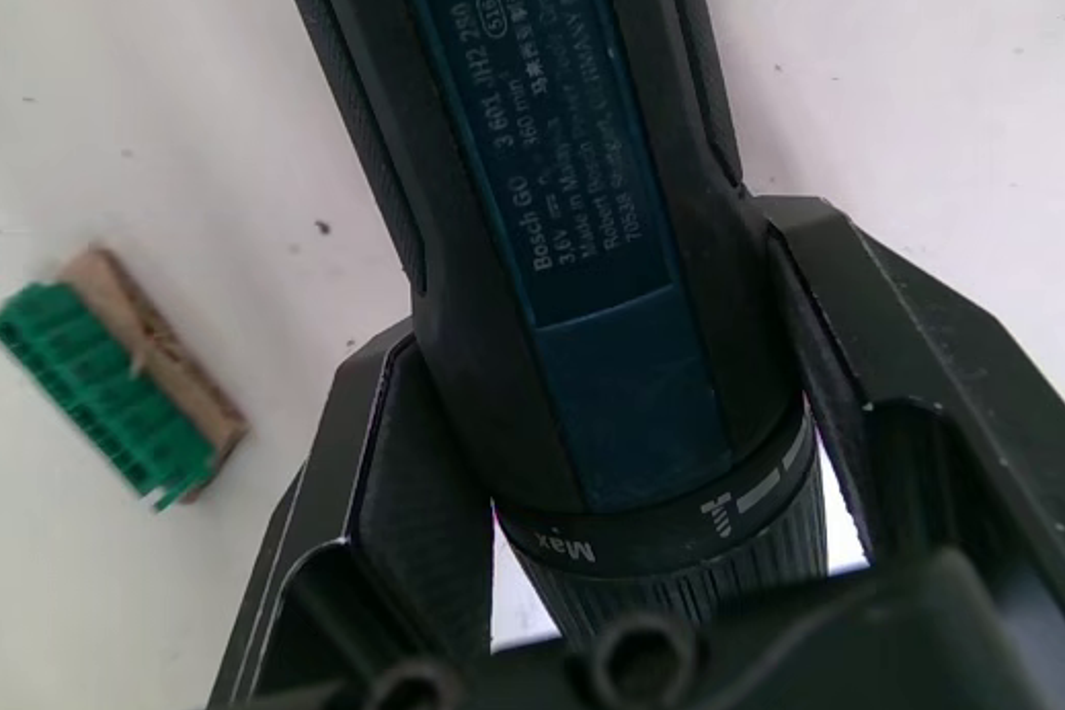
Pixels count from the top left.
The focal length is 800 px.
Let me know the depth of the small green terminal block. Give it in inches. Use a full sentence.
As far as I can tell, the small green terminal block is 5.1 inches from the camera.
Let me know the length of the small green terminal block. Give it in inches. Use a full sentence.
The actual length of the small green terminal block is close to 1.7 inches.
